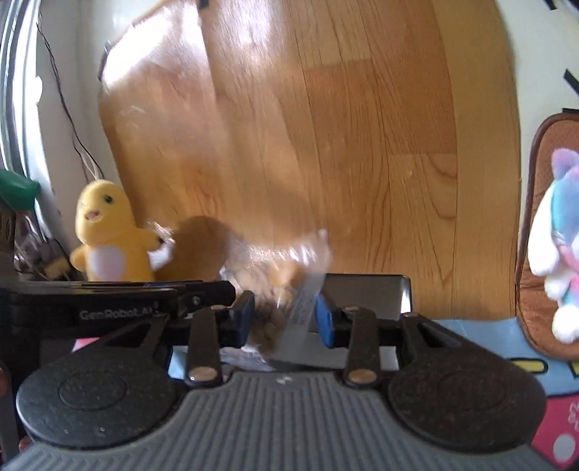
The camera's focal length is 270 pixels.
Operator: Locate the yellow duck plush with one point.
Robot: (x=105, y=239)
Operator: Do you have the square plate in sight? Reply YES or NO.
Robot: NO
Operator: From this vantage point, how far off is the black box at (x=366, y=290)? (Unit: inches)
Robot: 9.6 inches
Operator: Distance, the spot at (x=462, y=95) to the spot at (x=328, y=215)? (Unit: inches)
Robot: 9.3 inches
